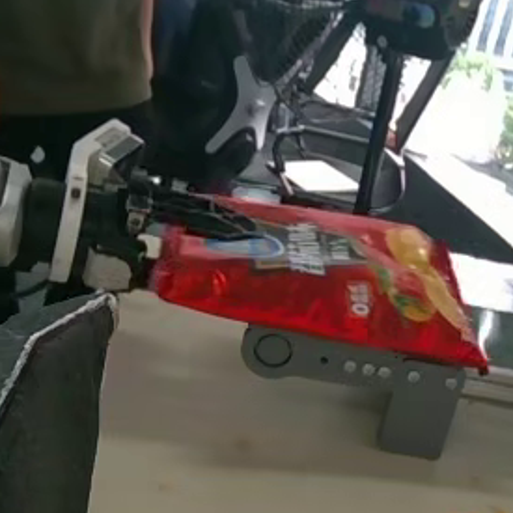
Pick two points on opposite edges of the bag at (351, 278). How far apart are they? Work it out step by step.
True span ≈ 18.9 cm
Opposite edges: (165, 240), (461, 302)
Apparent span = √((461 − 165)² + (302 − 240)²) = 302 px
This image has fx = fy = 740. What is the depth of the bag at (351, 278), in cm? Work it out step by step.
Depth = focal length × true span / apparent span = 740 × 18.9 / 302 = 46.3 cm
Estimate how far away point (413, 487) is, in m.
0.444
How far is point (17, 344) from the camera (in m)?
0.077
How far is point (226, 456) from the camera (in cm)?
43.7
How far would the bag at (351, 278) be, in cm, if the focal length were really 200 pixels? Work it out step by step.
Depth = focal length × true span / apparent span = 200 × 18.9 / 302 = 12.5 cm
